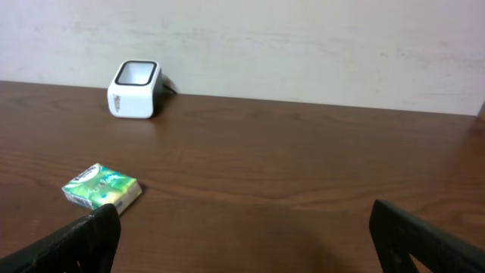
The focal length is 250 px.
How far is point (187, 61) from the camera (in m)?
0.561
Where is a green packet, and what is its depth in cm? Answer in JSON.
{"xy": [101, 186], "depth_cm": 28.7}
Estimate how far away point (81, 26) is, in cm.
53.6
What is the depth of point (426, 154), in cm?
43.0
